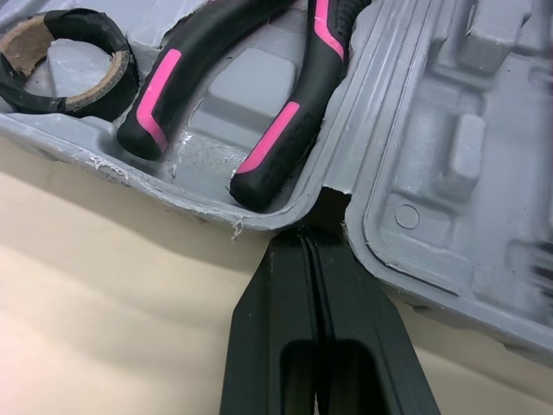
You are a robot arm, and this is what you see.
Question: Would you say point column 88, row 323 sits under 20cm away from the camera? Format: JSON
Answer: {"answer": true}

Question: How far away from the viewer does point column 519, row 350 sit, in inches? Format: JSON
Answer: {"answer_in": 3.2}

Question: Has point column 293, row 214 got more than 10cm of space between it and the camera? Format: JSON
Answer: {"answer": false}

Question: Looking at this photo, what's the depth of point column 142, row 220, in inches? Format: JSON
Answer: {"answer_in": 4.1}

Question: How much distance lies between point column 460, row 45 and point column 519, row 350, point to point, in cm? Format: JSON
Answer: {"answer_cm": 9.6}

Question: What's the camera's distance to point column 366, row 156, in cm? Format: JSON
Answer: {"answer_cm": 8.5}

